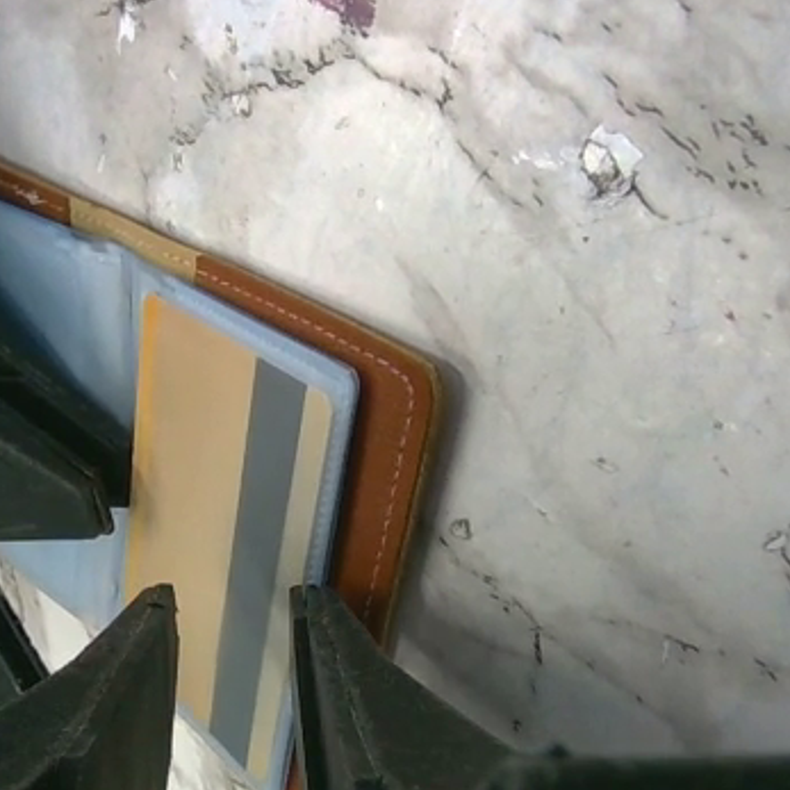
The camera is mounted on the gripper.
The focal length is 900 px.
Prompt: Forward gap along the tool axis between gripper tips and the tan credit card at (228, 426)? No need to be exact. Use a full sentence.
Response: The axial distance from the jaws to the tan credit card at (228, 426) is 0.03 m.

